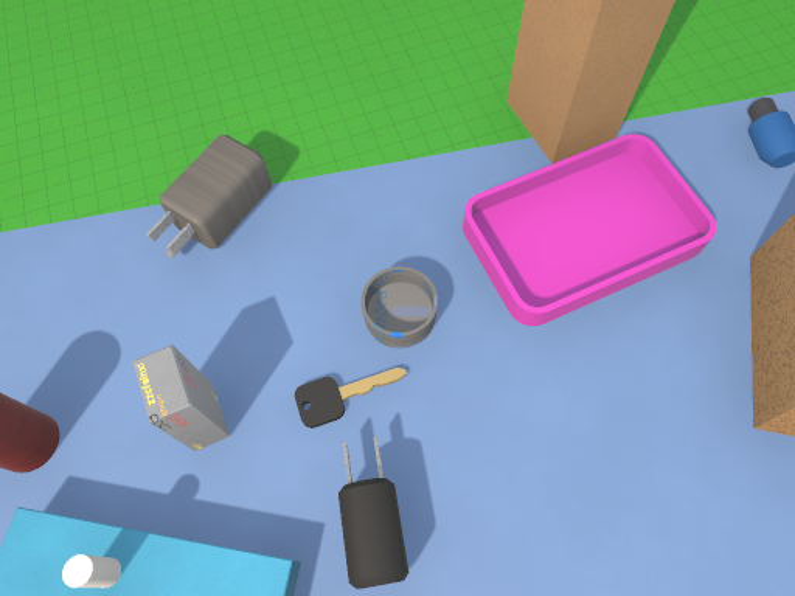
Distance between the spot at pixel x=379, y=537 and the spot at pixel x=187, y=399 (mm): 86
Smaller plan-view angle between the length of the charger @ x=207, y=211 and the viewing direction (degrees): 38
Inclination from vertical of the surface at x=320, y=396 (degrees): 90
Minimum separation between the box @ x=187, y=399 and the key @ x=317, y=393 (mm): 32
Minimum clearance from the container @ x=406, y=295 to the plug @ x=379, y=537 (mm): 45
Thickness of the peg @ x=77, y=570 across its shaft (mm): 10
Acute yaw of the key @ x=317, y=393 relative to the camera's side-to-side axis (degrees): 19
